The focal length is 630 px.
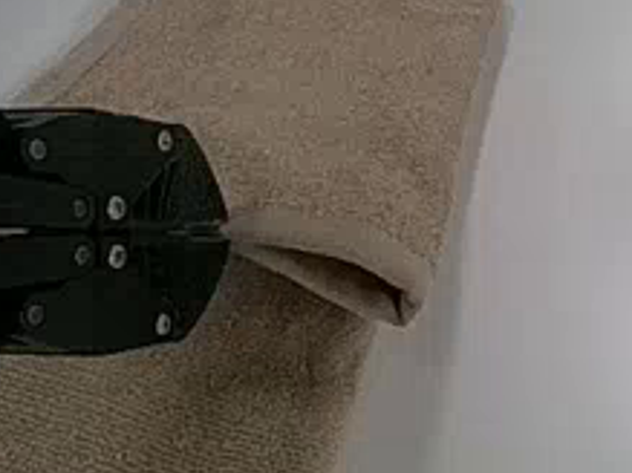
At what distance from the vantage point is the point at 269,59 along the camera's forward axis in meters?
0.322

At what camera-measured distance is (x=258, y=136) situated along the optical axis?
0.285m

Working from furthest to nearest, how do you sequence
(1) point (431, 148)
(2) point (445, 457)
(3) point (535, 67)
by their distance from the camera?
(3) point (535, 67), (1) point (431, 148), (2) point (445, 457)

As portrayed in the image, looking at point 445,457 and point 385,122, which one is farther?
point 385,122

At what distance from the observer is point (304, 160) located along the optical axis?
0.914 feet

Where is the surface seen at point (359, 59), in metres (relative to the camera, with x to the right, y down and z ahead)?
(0.023, -0.093, 0.330)

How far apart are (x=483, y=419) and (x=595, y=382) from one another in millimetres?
60

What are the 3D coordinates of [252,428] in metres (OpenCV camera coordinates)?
(-0.022, 0.070, 0.238)

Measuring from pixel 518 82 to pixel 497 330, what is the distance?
173 mm

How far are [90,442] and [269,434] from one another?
5.9 centimetres

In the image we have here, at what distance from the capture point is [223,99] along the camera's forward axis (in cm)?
30.0

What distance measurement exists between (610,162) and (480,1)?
0.129 meters

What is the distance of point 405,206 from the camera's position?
27.1 centimetres

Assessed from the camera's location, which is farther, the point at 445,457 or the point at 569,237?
the point at 569,237

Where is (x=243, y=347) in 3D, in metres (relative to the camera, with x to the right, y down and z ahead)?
(-0.027, 0.043, 0.253)

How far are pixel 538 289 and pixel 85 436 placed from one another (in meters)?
0.197

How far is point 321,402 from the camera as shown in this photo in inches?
9.62

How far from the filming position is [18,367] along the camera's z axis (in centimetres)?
24.0

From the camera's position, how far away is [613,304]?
29.1cm

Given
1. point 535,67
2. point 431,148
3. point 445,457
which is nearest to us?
point 445,457

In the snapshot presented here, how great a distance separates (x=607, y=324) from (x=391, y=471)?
13.0 centimetres

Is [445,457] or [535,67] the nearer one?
[445,457]

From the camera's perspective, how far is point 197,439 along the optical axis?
23.5 centimetres
